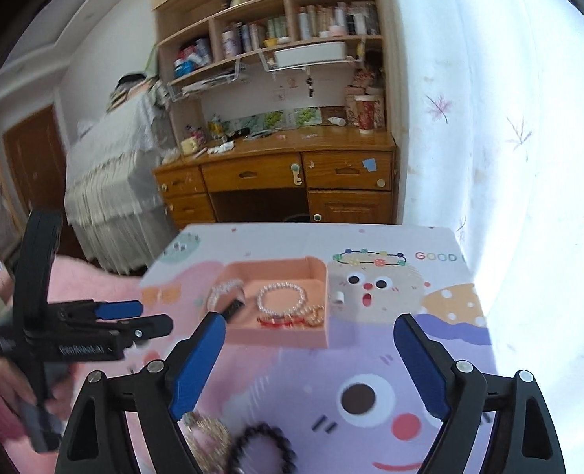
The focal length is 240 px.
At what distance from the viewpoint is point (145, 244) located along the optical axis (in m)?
1.838

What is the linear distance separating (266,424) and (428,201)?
1.788 ft

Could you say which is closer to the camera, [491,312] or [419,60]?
[491,312]

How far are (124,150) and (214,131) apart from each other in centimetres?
83.5

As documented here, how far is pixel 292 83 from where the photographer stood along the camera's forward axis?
65.12 inches

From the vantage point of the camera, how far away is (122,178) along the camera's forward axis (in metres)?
1.567

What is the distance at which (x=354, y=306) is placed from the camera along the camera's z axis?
32.2 cm

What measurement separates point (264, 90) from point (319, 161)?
1.102 meters

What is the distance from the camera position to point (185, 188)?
1.543m

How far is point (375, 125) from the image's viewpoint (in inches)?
51.19

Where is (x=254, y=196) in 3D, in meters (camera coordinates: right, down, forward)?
(-0.246, -0.270, 1.582)

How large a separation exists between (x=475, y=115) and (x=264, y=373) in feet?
1.683

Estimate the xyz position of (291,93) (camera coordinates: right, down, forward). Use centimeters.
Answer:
(-2.2, -115.0, 170.6)

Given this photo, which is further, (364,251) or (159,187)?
(159,187)

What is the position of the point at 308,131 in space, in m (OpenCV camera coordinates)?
(0.098, -0.669, 1.440)

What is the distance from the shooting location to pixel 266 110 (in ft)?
6.070

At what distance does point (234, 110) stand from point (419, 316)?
7.071ft

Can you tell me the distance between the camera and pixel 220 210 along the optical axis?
158.1 centimetres

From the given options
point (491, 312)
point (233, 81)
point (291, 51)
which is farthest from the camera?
point (233, 81)

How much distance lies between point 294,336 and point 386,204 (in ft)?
3.397

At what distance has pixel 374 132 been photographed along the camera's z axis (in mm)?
1227

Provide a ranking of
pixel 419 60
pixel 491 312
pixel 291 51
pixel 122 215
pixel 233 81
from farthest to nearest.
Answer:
pixel 122 215 → pixel 233 81 → pixel 291 51 → pixel 419 60 → pixel 491 312

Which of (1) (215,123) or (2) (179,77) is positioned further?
(1) (215,123)
